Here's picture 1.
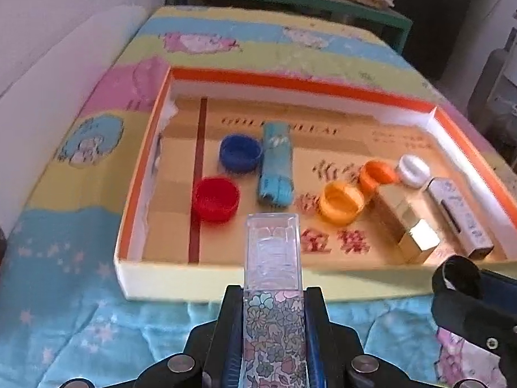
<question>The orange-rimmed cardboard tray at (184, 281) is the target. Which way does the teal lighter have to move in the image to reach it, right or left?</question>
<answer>Left</answer>
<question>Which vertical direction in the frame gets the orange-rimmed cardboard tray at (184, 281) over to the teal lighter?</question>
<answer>Up</answer>
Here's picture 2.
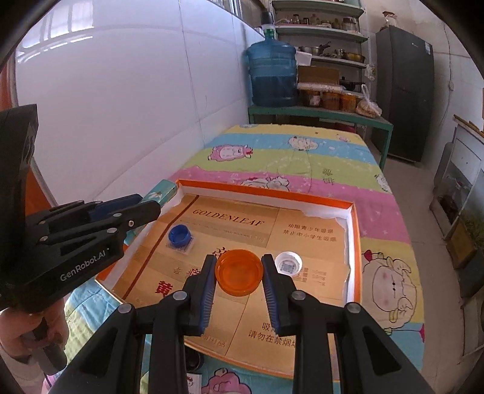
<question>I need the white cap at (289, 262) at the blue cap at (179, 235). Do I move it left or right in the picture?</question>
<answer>Left</answer>
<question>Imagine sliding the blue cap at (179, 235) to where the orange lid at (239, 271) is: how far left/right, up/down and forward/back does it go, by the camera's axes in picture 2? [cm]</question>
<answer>Right: 8.5 cm; down: 0.5 cm; back: 13.8 cm</answer>
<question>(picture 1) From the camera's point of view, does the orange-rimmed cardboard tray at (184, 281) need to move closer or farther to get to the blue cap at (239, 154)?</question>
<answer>Farther</answer>
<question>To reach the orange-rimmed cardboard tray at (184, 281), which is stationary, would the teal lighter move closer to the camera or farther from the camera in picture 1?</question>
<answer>Closer</answer>
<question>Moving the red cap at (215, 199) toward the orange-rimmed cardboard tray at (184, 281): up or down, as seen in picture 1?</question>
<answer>Down</answer>
